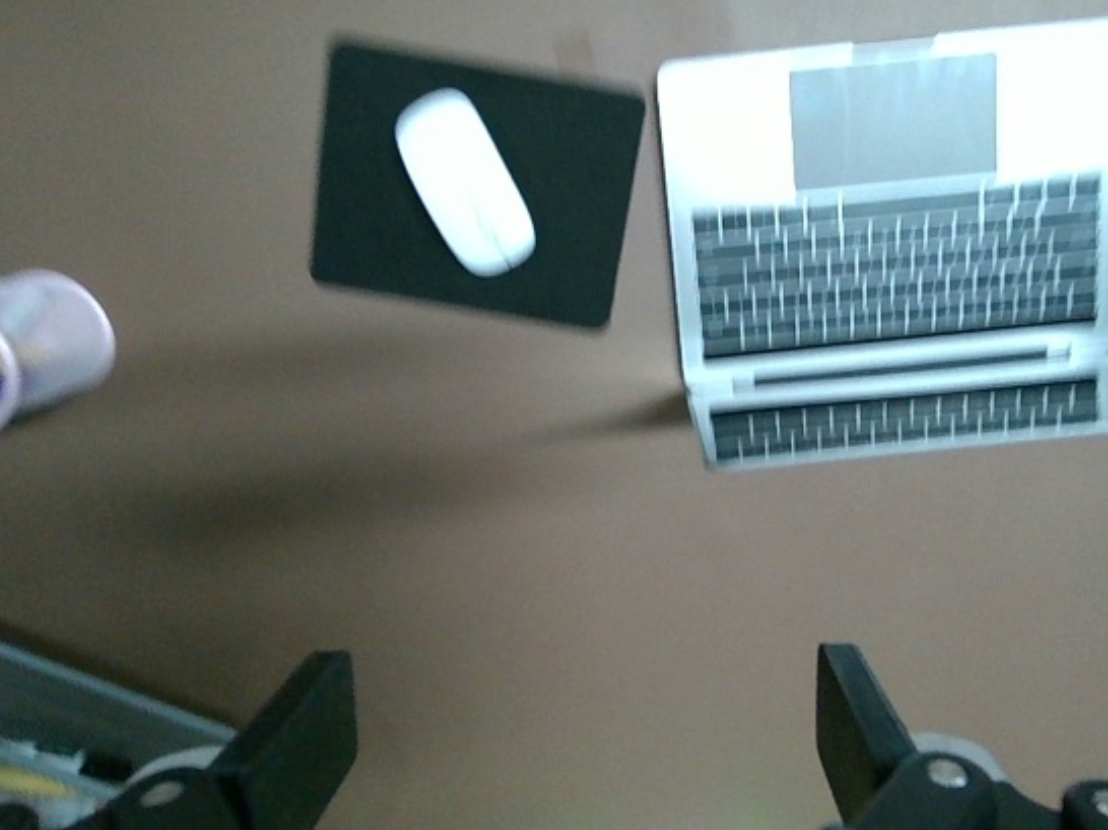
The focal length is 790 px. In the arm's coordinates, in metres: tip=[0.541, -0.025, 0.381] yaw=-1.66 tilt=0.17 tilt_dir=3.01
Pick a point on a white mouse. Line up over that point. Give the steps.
White mouse: pixel (467, 191)
Spot straight below the gripper: (627, 315)
Offset right in the image: about -0.099 m
Offset up in the image: about 0.087 m
Image right, in the arm's axes = (cos(yaw), sin(yaw)) = (cos(-1.66), sin(-1.66)) = (-0.089, -0.996)
Image up, in the arm's axes = (-sin(yaw), cos(yaw)) = (0.996, -0.089)
Move = offset right * image right + offset up * image up = -0.099 * (-0.089, -0.996) + 0.087 * (0.996, -0.089) = (0.095, 0.091) m
Goal = tip + move = (0.541, -0.025) + (0.095, 0.091) = (0.636, 0.066) m
Length of the move = sqrt(0.095^2 + 0.091^2) = 0.132 m
Lined up to begin with (within 0.02 m)? 0.132 >= 0.02, so no
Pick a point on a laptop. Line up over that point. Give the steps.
Laptop: pixel (897, 212)
Spot straight below the gripper: (627, 315)
Offset right in the image: about 0.181 m
Offset up in the image: about 0.067 m
Image right, in the arm's axes = (cos(yaw), sin(yaw)) = (cos(-1.66), sin(-1.66)) = (-0.089, -0.996)
Image up, in the arm's axes = (-sin(yaw), cos(yaw)) = (0.996, -0.089)
Move = offset right * image right + offset up * image up = 0.181 * (-0.089, -0.996) + 0.067 * (0.996, -0.089) = (0.051, -0.186) m
Goal = tip + move = (0.541, -0.025) + (0.051, -0.186) = (0.592, -0.211) m
Length of the move = sqrt(0.051^2 + (-0.186)^2) = 0.193 m
Lined up to begin with (within 0.02 m)? 0.193 >= 0.02, so no
